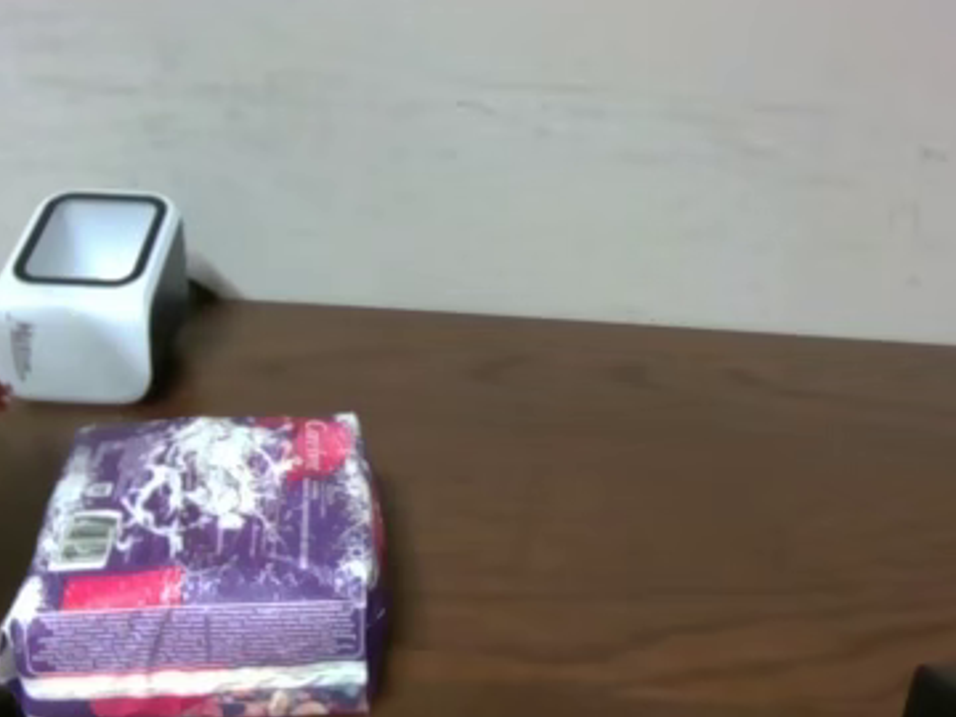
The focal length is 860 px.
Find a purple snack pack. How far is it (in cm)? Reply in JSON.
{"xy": [200, 606], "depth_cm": 27.0}
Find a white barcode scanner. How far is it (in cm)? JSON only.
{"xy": [88, 293], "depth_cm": 45.4}
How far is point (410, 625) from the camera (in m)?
0.341
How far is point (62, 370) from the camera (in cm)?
46.4
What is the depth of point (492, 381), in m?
0.523
